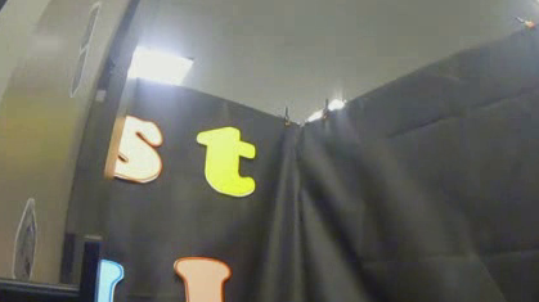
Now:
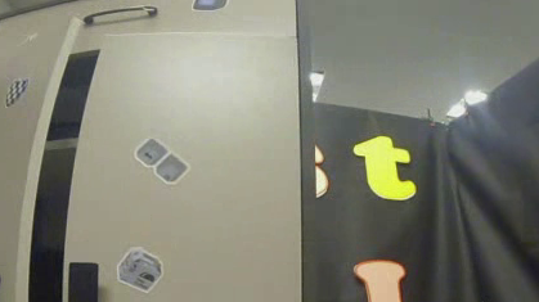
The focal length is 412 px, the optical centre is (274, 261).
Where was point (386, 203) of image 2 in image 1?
[220, 198]
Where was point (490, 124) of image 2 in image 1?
[346, 129]
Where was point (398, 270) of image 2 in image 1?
[223, 270]
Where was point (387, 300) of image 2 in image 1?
[208, 301]
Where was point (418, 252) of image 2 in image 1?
[248, 254]
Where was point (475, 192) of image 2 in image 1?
[317, 198]
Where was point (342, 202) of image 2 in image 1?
[172, 191]
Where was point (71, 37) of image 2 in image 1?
out of view
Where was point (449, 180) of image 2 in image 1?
[293, 182]
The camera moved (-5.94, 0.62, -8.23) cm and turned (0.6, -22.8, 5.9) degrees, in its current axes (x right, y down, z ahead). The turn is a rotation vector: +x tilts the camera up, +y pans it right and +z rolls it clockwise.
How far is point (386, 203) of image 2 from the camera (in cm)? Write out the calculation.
Match in image 1: (220, 198)
Lens distortion: too large to triangulate
Estimated depth ≈ 126.1 cm
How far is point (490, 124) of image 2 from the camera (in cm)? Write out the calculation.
Match in image 1: (346, 129)
Lens distortion: too large to triangulate
Estimated depth ≈ 115.3 cm
